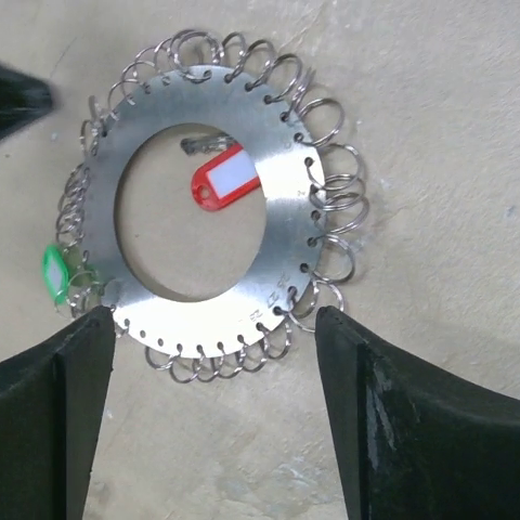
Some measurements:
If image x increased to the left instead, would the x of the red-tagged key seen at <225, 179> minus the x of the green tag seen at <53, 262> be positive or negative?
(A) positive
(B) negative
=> (B) negative
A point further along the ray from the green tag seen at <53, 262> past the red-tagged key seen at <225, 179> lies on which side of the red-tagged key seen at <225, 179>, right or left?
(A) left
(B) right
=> (B) right
